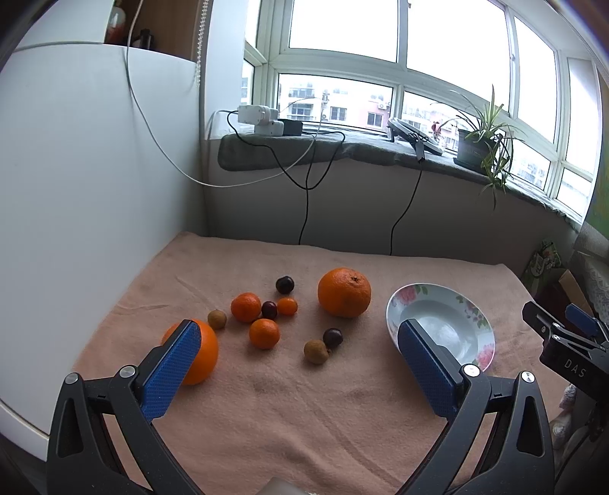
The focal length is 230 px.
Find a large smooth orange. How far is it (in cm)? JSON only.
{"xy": [343, 291], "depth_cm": 29.4}
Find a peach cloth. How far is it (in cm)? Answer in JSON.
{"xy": [352, 423], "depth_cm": 18.8}
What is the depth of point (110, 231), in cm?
26.0
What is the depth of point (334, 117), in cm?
115.5
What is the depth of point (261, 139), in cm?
49.4
